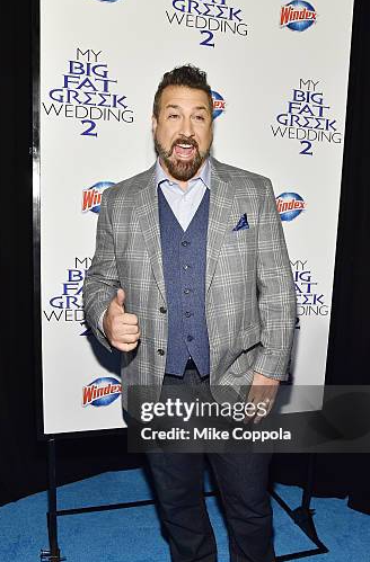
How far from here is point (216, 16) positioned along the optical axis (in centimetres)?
249

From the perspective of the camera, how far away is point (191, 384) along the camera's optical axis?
208 centimetres

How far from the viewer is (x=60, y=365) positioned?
252cm

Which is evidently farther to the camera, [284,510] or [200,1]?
[284,510]

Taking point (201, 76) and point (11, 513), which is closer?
point (201, 76)

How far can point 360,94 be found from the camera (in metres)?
3.08

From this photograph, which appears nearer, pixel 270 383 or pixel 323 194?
pixel 270 383

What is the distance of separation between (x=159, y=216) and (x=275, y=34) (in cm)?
109

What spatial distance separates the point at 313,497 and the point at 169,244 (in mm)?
2018

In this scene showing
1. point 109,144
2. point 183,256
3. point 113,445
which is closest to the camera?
point 183,256

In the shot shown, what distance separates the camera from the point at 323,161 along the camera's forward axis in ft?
8.92

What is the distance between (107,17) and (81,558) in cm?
238

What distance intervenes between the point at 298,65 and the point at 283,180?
50cm

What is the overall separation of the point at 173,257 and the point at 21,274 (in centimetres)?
130

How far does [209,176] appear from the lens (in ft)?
6.88

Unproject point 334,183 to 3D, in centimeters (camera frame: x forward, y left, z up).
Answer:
(275, -70, 46)

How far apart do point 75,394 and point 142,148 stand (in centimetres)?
112

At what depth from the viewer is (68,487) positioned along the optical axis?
3378 mm

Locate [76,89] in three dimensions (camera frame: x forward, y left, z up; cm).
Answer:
(235, 43, 76)

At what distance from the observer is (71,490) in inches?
131

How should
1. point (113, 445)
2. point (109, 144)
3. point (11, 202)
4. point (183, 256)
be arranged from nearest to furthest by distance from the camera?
point (183, 256)
point (109, 144)
point (11, 202)
point (113, 445)

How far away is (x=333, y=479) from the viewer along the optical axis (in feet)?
10.8

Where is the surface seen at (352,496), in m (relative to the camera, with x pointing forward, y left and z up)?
(3.15, -0.92, -1.18)
